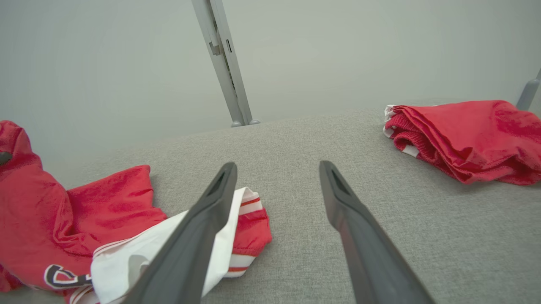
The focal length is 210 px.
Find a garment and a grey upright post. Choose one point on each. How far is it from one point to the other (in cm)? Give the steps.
Garment: pixel (80, 220), depth ≈ 25.2 cm
Grey upright post: pixel (224, 63), depth ≈ 64.0 cm
Difference in the image plane ≈ 36.9 cm
Depth difference = 64.0 − 25.2 = 38.8 cm
Total distance = √(difference in the image plane² + depth difference²) = √(36.9² + 38.8²) = 53.5 cm
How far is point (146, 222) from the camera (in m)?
0.228
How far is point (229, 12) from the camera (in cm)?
55.4
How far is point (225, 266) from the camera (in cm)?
15.0
